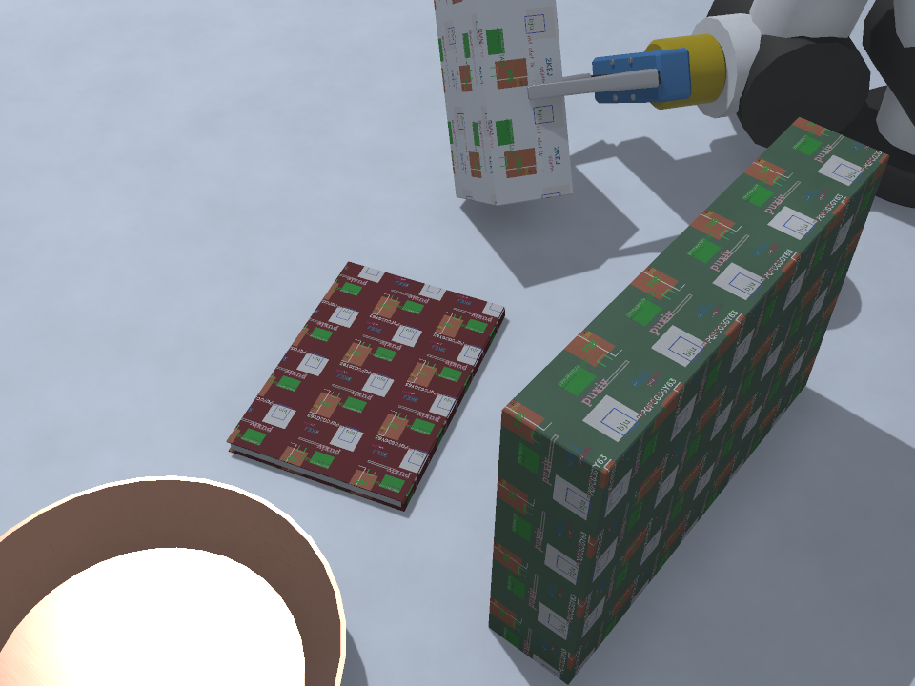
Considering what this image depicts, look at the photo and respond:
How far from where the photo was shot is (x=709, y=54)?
92.4 cm

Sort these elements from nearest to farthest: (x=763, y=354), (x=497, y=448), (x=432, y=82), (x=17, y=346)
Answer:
1. (x=763, y=354)
2. (x=497, y=448)
3. (x=17, y=346)
4. (x=432, y=82)

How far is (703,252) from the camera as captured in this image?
2.024 feet

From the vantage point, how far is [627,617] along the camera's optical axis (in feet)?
2.309

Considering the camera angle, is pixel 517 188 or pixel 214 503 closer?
pixel 214 503

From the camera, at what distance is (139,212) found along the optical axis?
95.6 centimetres

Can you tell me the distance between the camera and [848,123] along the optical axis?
3.147ft

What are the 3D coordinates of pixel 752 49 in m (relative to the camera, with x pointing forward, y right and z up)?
(0.919, 0.239, 0.238)

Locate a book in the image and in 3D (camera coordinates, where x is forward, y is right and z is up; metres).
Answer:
(370, 385), at (0.815, -0.063, -0.030)

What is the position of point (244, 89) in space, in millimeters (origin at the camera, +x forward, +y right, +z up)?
(1078, -202, 241)

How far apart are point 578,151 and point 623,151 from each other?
0.041m

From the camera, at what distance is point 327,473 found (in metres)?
0.762

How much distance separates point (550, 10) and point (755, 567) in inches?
16.94

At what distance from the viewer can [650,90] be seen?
89.2 cm

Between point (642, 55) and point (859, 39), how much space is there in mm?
370

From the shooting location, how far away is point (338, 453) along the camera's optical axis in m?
0.773

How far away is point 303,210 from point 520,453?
0.468 metres

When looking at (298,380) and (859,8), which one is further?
(859,8)
